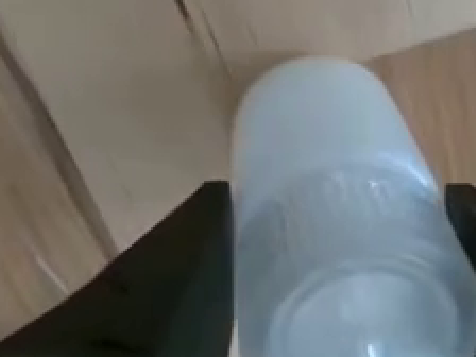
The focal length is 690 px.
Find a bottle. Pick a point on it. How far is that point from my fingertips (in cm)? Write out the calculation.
Where the fingertips would meet: pixel (349, 207), depth ≈ 10.9 cm
Bottle: pixel (360, 304), depth ≈ 8.1 cm
Ahead = object depth − fingertip depth = 8.1 − 10.9 = -2.8 cm
Right of the fingertips ≈ -0.1 cm
Down from the fingertips ≈ 0.7 cm
Total distance = √(ahead² + right² + down²) = √((-2.8)² + (-0.1)² + 0.7²) = 2.9 cm
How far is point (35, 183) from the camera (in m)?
0.135
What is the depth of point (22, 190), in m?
0.135
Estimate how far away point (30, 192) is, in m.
0.135
